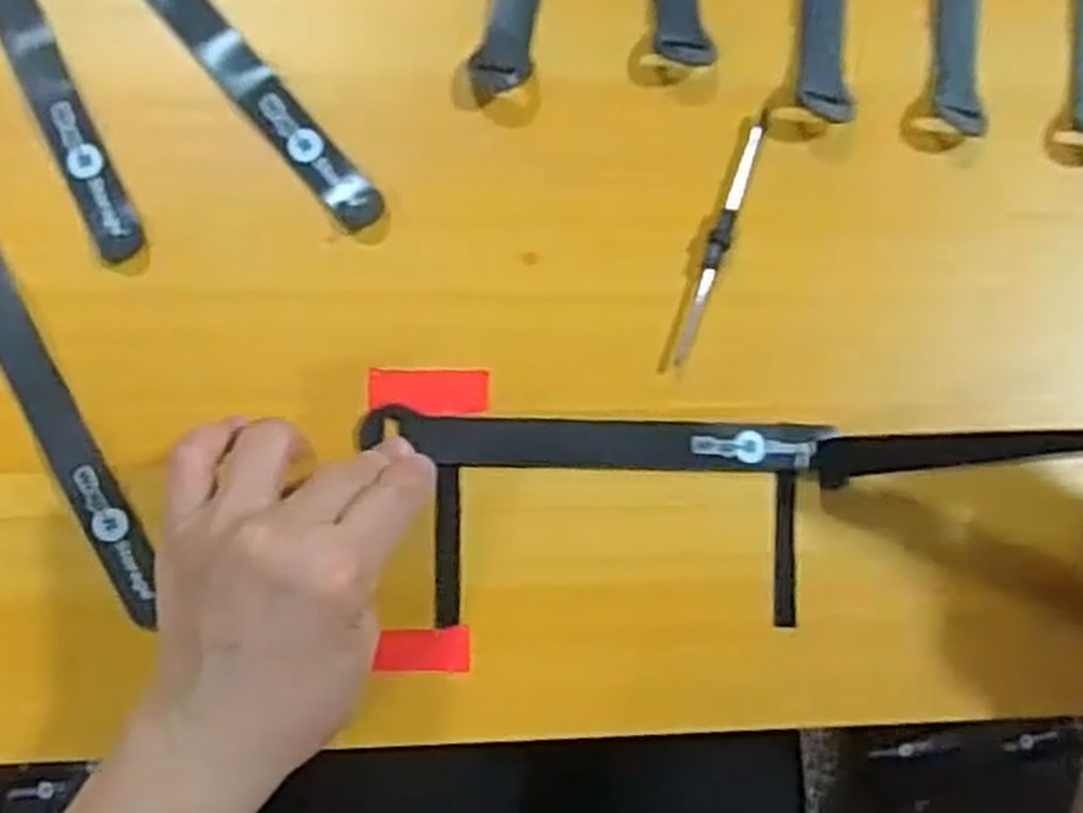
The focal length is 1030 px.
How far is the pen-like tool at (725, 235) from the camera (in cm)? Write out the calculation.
Edge pixels: (769, 108), (671, 362)
True span across the view ≈ 11.2 cm
Span in pixels = √((769 − 671)² + (362 − 108)²) = 272 px
Distance from the camera = focal length × true span ÷ span in pixels = 1030 × 11.2 ÷ 272 = 42.4 cm
